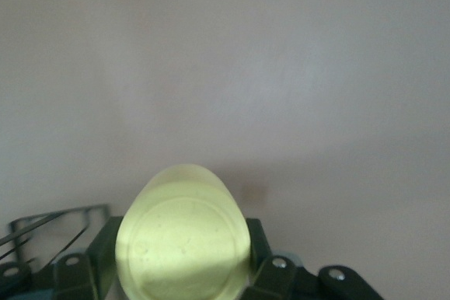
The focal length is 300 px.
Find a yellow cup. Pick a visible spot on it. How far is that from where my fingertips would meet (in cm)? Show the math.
Where the fingertips would meet: pixel (186, 231), depth ≈ 16.4 cm
Yellow cup: pixel (183, 239), depth ≈ 12.0 cm
Forward = object depth − fingertip depth = 12.0 − 16.4 = -4.4 cm
Right of the fingertips ≈ 0.1 cm
Down from the fingertips ≈ -1.3 cm
Straight-line distance = √(forward² + right² + down²) = √((-4.4)² + 0.1² + (-1.3)²) = 4.6 cm
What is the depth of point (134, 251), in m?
0.12
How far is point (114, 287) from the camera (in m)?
0.37
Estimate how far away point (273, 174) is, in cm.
34.9
